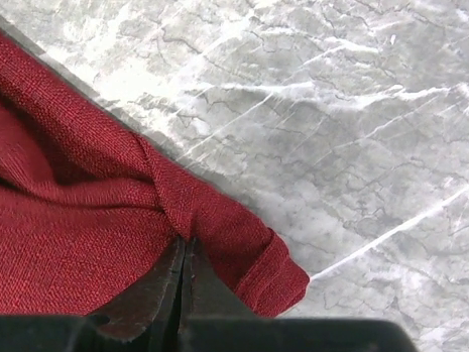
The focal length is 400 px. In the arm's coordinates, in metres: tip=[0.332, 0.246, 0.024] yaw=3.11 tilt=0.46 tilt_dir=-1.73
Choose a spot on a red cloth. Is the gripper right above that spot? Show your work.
Red cloth: pixel (16, 202)
Going straight down, the gripper lands at: (185, 233)
Gap right in the picture ≈ -0.062 m
Gap up in the picture ≈ 0.018 m
Picture right, in the arm's axes = (cos(yaw), sin(yaw)) = (cos(3.11), sin(3.11)) = (-1.000, 0.032)
Picture up, in the arm's axes = (-sin(yaw), cos(yaw)) = (-0.032, -1.000)
Move = gap right × picture right + gap up × picture up = -0.062 × (-1.000, 0.032) + 0.018 × (-0.032, -1.000) = (0.061, -0.020) m
Goal = tip + move = (0.332, 0.246) + (0.061, -0.020) = (0.393, 0.226) m
Length of the move = √(0.061² + (-0.020)²) = 0.064 m
Lined up (within 0.02 m)? 0.064 ≥ 0.02, so no
